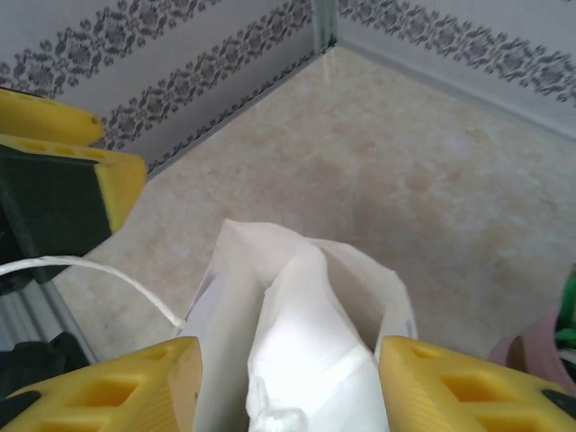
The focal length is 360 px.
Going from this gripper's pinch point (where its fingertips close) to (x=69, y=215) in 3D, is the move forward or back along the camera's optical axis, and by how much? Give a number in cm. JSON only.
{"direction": "forward", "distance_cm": 5.3}

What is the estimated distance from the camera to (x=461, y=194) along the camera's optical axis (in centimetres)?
52.2

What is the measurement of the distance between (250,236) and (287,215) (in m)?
0.32

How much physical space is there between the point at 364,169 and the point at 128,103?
406mm

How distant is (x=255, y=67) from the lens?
0.73 meters

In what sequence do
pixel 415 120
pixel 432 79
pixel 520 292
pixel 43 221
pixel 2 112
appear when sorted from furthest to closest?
pixel 432 79 → pixel 415 120 → pixel 520 292 → pixel 2 112 → pixel 43 221

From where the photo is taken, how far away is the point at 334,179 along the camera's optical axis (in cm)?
57.0

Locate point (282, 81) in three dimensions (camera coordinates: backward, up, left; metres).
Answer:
(-0.748, 0.293, 0.013)

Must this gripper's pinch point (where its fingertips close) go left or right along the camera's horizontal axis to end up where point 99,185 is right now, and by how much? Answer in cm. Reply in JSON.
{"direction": "left", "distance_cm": 8.1}

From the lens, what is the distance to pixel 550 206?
1.609ft

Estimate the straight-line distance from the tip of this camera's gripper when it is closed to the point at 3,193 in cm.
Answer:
11.9

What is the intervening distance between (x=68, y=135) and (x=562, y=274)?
54.5 centimetres

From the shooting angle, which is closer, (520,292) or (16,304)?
(520,292)

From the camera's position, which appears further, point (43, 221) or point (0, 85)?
point (0, 85)

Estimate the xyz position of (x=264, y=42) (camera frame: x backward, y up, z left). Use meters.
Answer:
(-0.713, 0.358, 0.049)

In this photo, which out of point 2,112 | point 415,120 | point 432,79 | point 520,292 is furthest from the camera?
point 432,79

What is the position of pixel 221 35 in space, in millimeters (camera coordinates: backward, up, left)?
(-637, 334, 120)

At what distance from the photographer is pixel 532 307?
1.390 feet

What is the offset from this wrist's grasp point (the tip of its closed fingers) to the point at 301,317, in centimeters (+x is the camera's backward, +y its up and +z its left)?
(-13.4, -2.7, -0.8)

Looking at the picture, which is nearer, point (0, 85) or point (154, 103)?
point (0, 85)

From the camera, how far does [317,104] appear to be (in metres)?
0.67

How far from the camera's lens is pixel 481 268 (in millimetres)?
458

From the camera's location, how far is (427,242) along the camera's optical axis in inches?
19.26

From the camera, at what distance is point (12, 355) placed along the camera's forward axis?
0.33 meters

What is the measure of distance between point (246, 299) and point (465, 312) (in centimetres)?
31.3

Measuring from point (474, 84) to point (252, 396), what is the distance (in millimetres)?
639

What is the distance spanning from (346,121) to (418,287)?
325 millimetres
